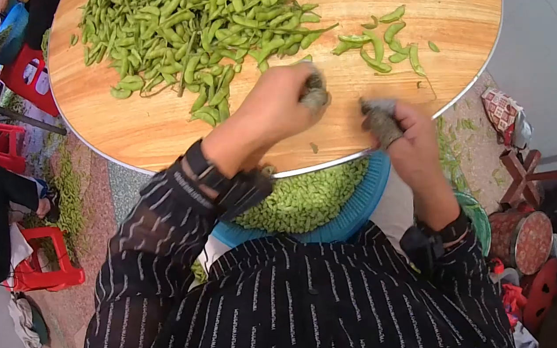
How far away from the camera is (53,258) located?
3.680 feet

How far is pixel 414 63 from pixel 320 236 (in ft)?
1.187

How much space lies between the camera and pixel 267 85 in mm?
264

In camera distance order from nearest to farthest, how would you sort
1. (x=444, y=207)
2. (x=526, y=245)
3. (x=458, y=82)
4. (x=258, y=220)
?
(x=444, y=207), (x=458, y=82), (x=258, y=220), (x=526, y=245)

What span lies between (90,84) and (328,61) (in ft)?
1.402

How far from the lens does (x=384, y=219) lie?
1.565 ft

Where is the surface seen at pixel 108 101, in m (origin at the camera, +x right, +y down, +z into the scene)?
(-0.293, -0.120, 0.385)

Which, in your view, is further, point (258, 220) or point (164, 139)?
point (258, 220)

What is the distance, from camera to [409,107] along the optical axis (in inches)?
9.64

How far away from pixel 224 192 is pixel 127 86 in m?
0.264

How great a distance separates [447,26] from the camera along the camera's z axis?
31.5 cm

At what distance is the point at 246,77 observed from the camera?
13.94 inches

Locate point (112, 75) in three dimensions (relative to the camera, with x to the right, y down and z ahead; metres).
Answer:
(-0.298, -0.170, 0.391)

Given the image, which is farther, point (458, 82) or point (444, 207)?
point (458, 82)

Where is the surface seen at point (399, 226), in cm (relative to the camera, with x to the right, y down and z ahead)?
(22.8, 10.2, 46.8)

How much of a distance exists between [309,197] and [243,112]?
0.347 metres

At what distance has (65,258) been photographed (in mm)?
1123

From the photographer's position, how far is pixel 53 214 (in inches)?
44.94

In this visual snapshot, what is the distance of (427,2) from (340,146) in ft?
0.969

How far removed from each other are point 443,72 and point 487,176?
97.7cm

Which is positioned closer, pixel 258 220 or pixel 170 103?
pixel 170 103

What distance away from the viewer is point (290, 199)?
580 mm

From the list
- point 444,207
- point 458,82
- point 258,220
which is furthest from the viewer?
point 258,220
